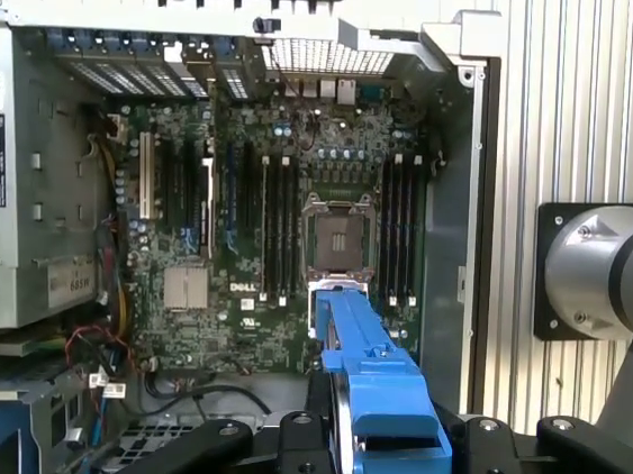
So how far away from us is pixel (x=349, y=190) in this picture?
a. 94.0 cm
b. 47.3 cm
b.
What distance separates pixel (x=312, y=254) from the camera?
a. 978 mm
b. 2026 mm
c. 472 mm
c.
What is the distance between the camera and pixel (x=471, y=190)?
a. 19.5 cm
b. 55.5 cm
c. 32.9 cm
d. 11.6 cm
c.
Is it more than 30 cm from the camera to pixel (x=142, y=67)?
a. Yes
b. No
a.
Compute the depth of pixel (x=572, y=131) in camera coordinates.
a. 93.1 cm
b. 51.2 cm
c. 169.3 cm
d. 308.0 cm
b.
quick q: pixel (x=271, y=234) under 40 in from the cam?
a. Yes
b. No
a.
